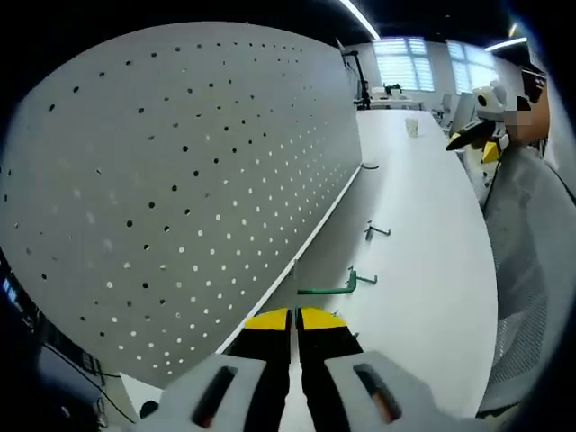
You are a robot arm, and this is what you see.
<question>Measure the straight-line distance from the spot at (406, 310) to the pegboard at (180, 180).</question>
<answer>~0.294m</answer>
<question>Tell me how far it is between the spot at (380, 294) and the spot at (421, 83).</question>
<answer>~6.311m</answer>
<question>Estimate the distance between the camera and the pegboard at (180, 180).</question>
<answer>~0.147m</answer>
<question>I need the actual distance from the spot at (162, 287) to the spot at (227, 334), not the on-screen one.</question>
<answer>~0.123m</answer>
